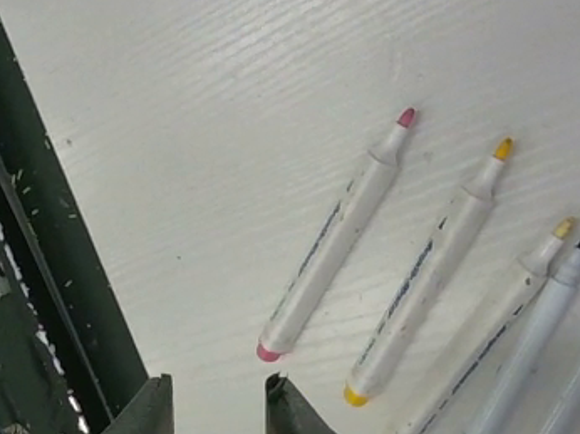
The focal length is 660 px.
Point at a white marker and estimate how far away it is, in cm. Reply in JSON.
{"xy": [349, 218], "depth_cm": 23.8}
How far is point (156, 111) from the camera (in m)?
0.267
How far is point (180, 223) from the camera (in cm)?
27.7
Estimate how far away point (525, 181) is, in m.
0.217
